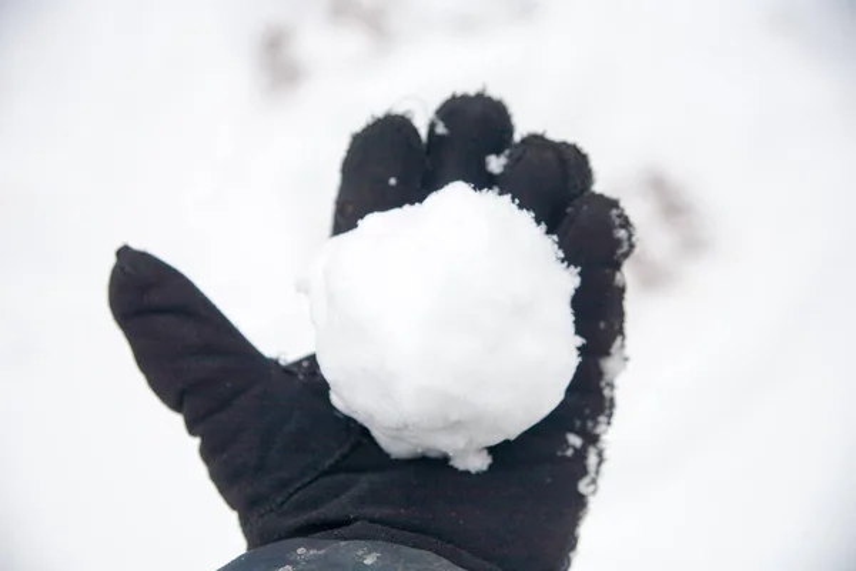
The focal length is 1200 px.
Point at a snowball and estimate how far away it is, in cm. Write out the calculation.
Pixel: (444, 326)
Opposite edges: (401, 209), (490, 460)
Apparent size = sqrt((490 - 401)^2 + (460 - 209)^2) = 266 px
Real size ≈ 7.6 cm
Depth = focal length * real size / apparent size = 1200 * 7.6 / 266 = 34.3 cm
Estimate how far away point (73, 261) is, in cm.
44.0
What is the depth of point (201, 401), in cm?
36.0
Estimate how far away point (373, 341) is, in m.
0.339
